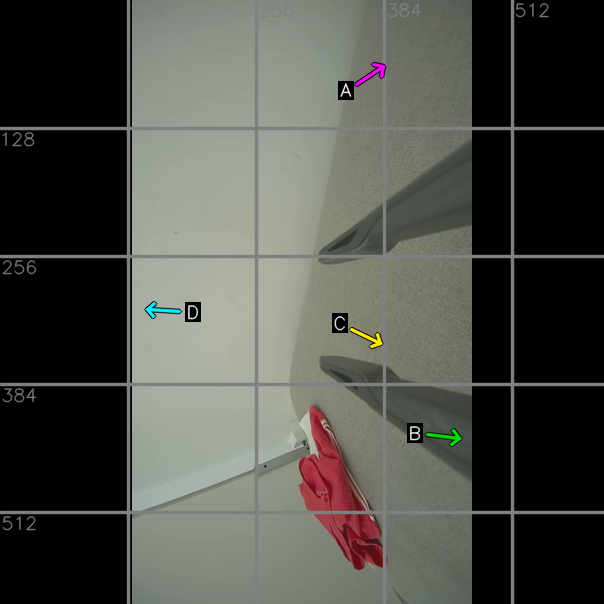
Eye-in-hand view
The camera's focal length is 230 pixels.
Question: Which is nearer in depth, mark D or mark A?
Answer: mark A

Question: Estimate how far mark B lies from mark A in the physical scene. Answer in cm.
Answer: approx. 37.9 cm

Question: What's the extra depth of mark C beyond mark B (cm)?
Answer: approx. 23.7 cm

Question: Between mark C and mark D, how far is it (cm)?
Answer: approx. 49.5 cm

